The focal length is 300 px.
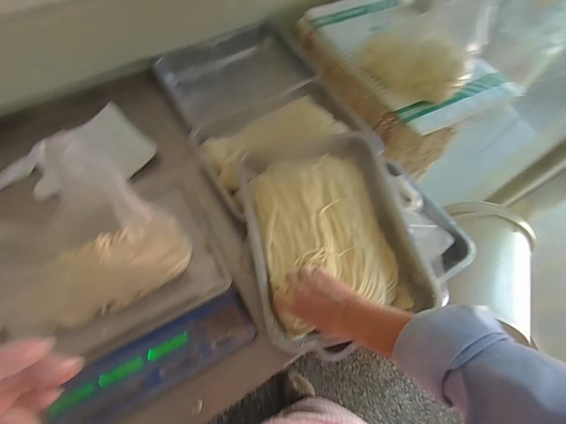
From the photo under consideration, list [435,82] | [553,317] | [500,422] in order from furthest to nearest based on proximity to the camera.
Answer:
[553,317]
[435,82]
[500,422]

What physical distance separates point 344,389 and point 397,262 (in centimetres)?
90.8

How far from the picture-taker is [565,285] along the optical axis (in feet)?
4.560

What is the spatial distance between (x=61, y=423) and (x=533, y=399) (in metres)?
0.599

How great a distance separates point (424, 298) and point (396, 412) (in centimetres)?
95.2

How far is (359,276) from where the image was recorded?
1.691 feet

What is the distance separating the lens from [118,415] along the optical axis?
485 mm

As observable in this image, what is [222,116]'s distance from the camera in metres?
0.771

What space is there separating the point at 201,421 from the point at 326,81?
821mm

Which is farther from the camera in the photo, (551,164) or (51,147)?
(551,164)

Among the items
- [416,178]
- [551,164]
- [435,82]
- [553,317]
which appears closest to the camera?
[435,82]

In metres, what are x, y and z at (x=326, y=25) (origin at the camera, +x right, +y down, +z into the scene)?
(0.125, -0.534, 0.862)

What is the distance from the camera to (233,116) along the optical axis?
772 millimetres

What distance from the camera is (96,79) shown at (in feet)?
2.723

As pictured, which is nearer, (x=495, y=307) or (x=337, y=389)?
(x=495, y=307)

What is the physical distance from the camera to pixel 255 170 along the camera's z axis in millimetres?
641

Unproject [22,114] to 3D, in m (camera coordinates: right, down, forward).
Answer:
(-0.656, -0.246, 0.760)

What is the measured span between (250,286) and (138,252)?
0.348 meters

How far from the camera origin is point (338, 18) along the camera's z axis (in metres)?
0.886

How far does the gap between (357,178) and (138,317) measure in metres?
0.470

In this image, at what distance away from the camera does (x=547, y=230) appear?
143.9cm

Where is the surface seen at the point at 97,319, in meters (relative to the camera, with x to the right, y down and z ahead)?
(-0.282, 0.164, 0.460)

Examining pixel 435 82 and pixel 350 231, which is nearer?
pixel 350 231
